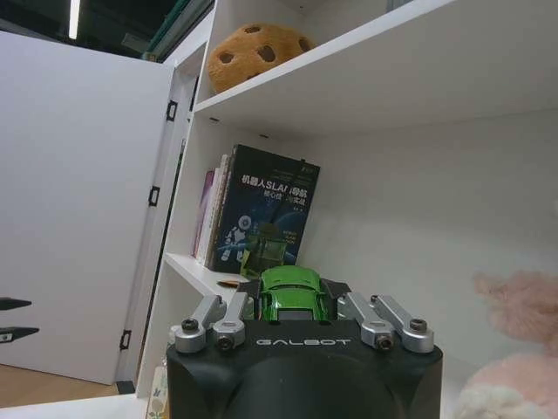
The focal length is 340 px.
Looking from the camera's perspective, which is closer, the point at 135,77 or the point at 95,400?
the point at 95,400

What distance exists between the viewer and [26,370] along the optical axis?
2.016 metres

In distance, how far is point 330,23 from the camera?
81.0cm

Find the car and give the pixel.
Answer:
(289,292)

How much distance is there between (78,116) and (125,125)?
273 millimetres

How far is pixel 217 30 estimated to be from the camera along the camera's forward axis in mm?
816

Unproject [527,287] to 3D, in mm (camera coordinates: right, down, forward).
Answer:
(215, 64, 289)

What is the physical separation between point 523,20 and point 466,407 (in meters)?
0.285

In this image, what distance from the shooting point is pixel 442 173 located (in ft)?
1.638

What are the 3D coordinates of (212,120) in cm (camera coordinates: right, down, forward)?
(-14.9, -21.8, 81.3)

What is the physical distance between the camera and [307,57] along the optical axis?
1.372 ft

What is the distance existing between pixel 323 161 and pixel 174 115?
168.8 centimetres

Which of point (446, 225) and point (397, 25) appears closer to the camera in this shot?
point (397, 25)

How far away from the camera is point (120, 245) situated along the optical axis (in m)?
2.096

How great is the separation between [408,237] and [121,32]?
15.314 ft

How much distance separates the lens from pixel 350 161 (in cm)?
66.9

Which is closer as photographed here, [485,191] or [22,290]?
[485,191]

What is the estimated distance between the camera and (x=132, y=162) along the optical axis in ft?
6.883
